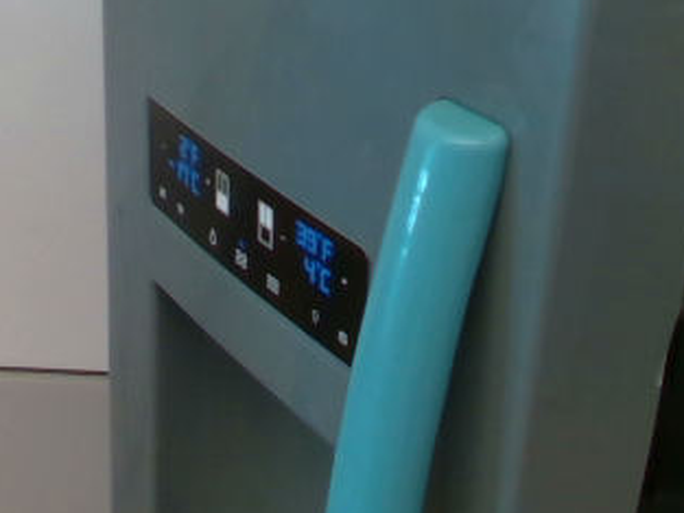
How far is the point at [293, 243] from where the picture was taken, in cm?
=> 29 centimeters
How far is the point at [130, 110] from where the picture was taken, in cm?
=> 33 centimeters
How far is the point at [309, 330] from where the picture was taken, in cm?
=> 29 centimeters
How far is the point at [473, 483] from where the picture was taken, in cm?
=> 26 centimeters
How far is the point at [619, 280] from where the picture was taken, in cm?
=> 25 centimeters
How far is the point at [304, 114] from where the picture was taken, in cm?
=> 28 centimeters
